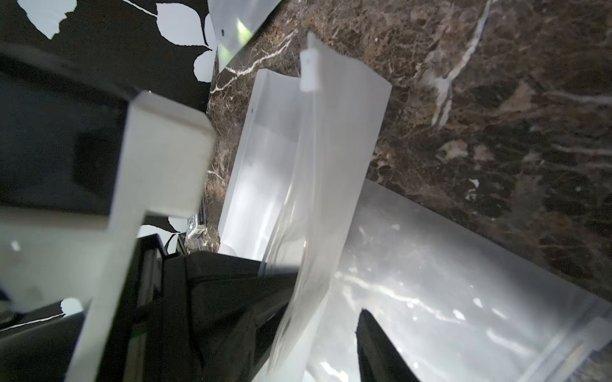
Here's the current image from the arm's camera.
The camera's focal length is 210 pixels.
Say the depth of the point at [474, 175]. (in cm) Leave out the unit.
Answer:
12.5
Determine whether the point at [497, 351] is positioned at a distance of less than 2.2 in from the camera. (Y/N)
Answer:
N
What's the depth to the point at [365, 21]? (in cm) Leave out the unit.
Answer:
18.6
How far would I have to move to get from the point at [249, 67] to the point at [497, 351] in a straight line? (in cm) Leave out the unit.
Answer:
39.2
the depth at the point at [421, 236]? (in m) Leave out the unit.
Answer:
0.144
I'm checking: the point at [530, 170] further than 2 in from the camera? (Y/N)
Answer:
Y
